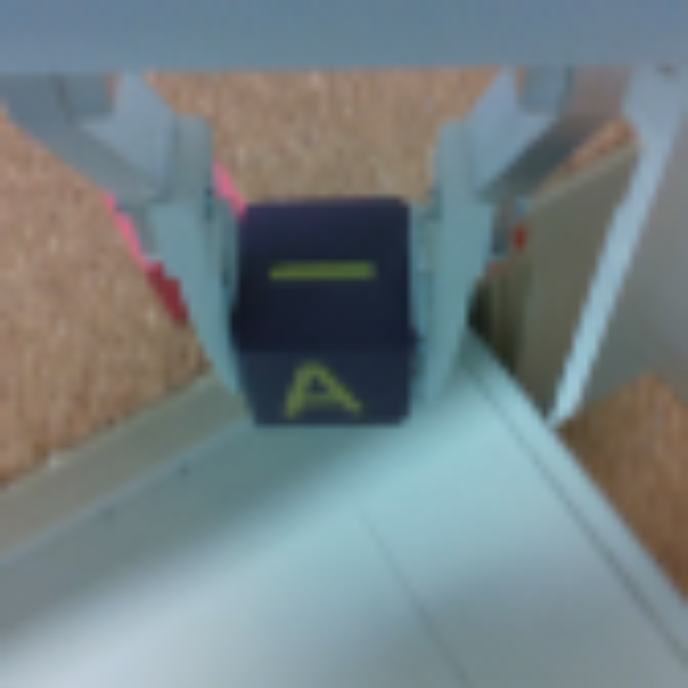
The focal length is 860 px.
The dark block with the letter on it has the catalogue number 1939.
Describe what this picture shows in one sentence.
A gripper has a dark block with yellow-green markings between its fingers, above a pale surface with brown, carpet-like flooring around it.
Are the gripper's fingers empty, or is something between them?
Something is between the gripper's fingers.
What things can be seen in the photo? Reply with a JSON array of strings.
["gripper fingers", "dark block with yellow-green markings", "pale surface with raised edges", "pink and red object", "brown speckled floor"]
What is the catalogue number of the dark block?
It is 1939.
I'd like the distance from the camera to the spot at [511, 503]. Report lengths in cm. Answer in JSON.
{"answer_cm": 35}
